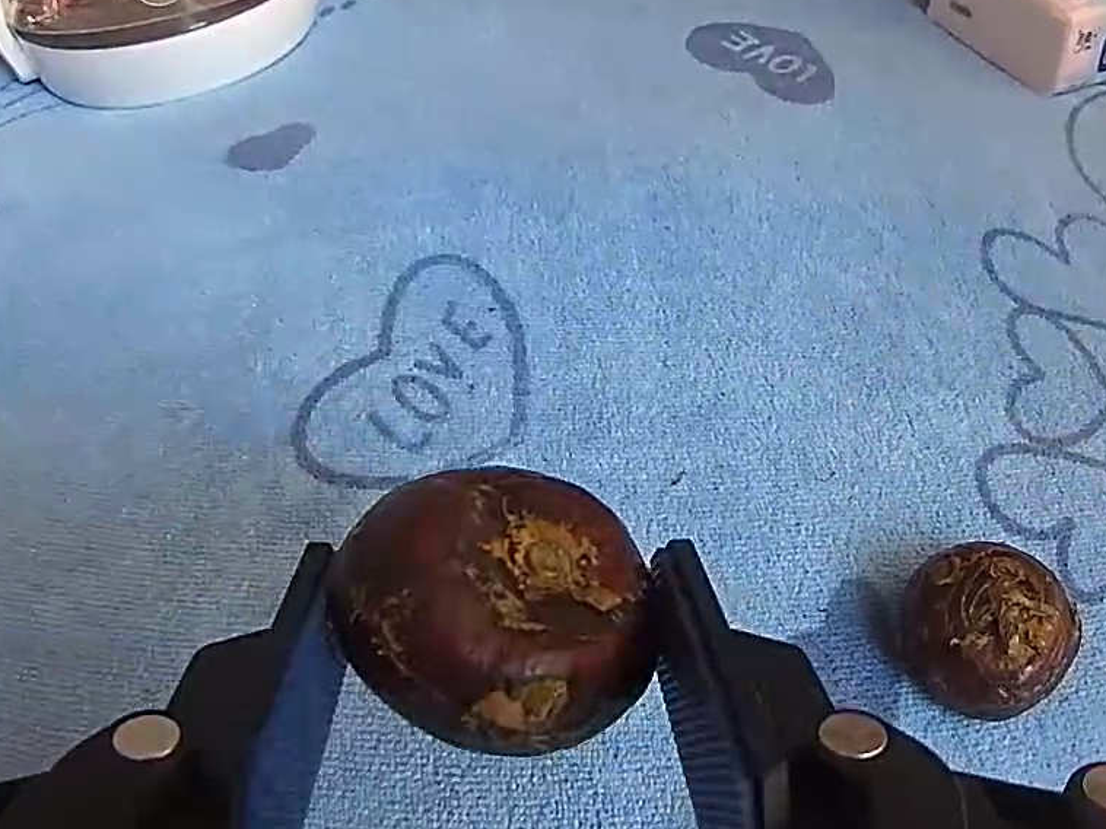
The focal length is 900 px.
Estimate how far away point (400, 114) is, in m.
0.325
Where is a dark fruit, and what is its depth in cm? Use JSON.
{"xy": [495, 607], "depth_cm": 9.9}
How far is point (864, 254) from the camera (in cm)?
26.8
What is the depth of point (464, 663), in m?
0.095
